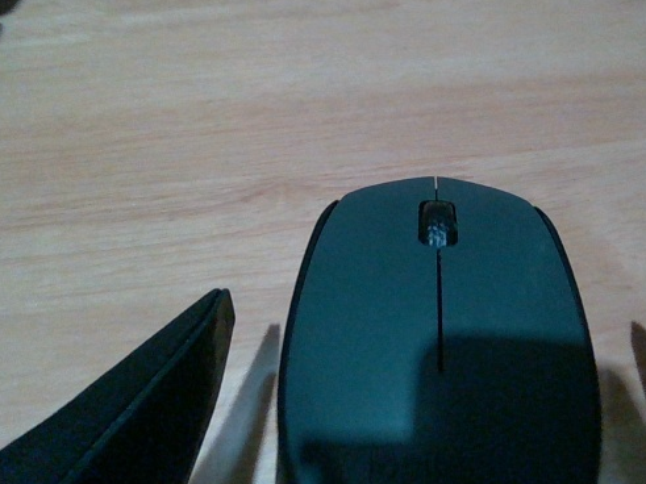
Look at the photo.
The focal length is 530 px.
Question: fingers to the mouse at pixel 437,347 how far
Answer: about 1.4 centimetres

